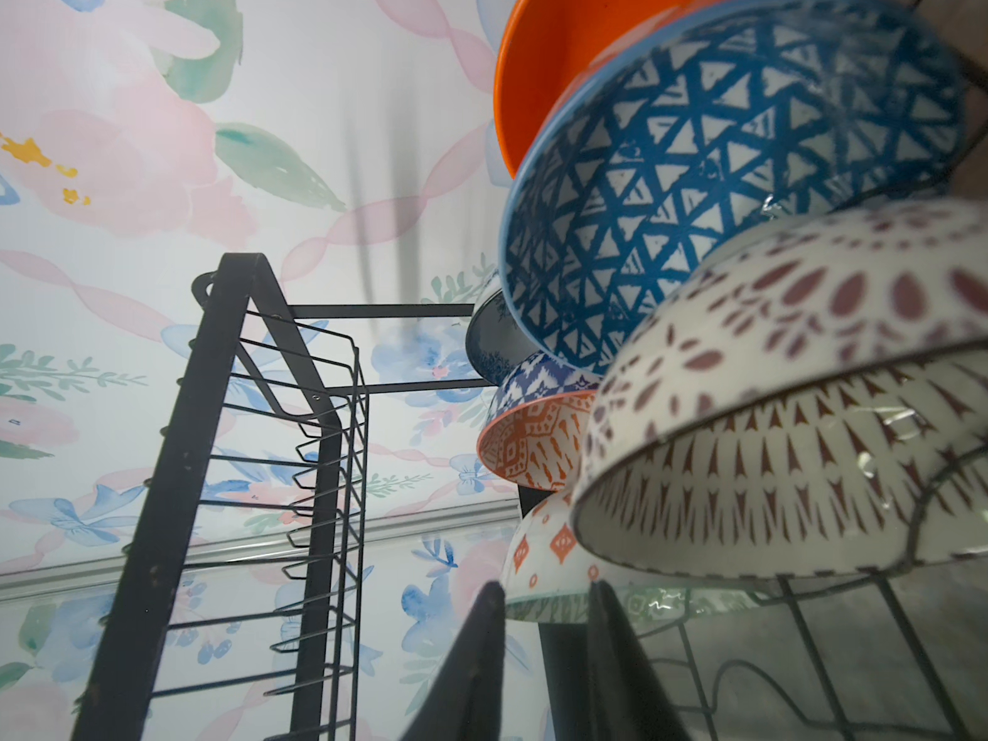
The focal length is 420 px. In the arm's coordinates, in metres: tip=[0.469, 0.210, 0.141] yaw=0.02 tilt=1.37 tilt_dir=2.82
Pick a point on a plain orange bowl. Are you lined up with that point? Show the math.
Plain orange bowl: pixel (571, 28)
Where the gripper would land if lowered vertically: (899, 547)
Error right in the image ≈ -0.069 m
Error up in the image ≈ 0.153 m
Image right, in the arm's axes = (cos(yaw), sin(yaw)) = (cos(0.02), sin(0.02)) = (1.000, 0.020)
Image up, in the arm's axes = (-sin(yaw), cos(yaw)) = (-0.020, 1.000)
Move = error right × image right + error up × image up = -0.069 × (1.000, 0.020) + 0.153 × (-0.020, 1.000) = (-0.072, 0.152) m
Goal = tip + move = (0.469, 0.210) + (-0.072, 0.152) = (0.397, 0.362) m
Length of the move = √((-0.072)² + 0.152²) = 0.168 m
Lined up (within 0.02 m)? 0.168 ≥ 0.02, so no
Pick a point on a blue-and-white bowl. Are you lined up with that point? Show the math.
Blue-and-white bowl: pixel (788, 101)
Where the gripper would land if lowered vertically: (899, 547)
Error right in the image ≈ -0.028 m
Error up in the image ≈ 0.119 m
Image right, in the arm's axes = (cos(yaw), sin(yaw)) = (cos(0.02), sin(0.02)) = (1.000, 0.020)
Image up, in the arm's axes = (-sin(yaw), cos(yaw)) = (-0.020, 1.000)
Move = error right × image right + error up × image up = -0.028 × (1.000, 0.020) + 0.119 × (-0.020, 1.000) = (-0.030, 0.118) m
Goal = tip + move = (0.469, 0.210) + (-0.030, 0.118) = (0.439, 0.328) m
Length of the move = √((-0.030)² + 0.118²) = 0.122 m
Lined up (within 0.02 m)? 0.122 ≥ 0.02, so no
